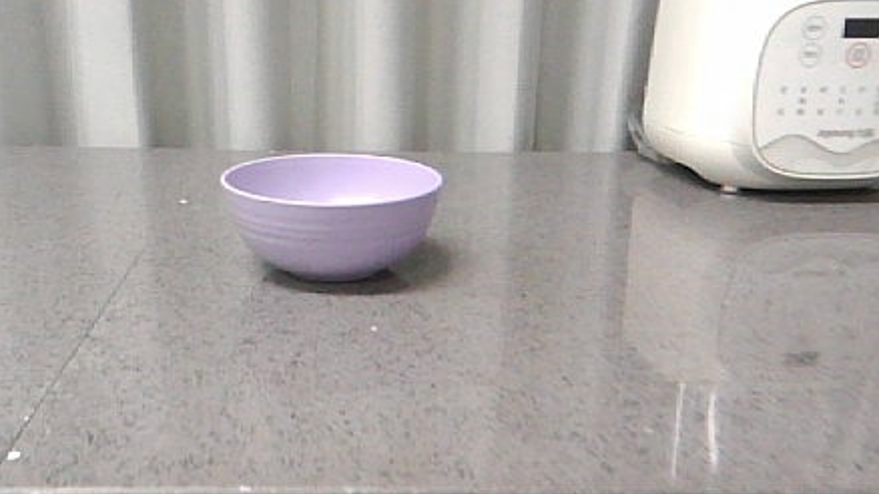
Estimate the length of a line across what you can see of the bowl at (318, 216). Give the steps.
True span ≈ 11.4 cm
Edge pixels: (233, 216), (432, 216)
Apparent span = 432 - 233 = 199 px
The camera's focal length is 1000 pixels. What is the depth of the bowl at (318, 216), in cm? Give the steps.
Depth = focal length × true span / apparent span = 1000 × 11.4 / 199 = 57.3 cm
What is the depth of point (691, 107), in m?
0.805
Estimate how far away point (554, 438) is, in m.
0.416
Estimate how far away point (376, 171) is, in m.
0.652
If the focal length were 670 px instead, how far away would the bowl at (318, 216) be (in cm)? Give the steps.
Depth = focal length × true span / apparent span = 670 × 11.4 / 199 = 38.4 cm
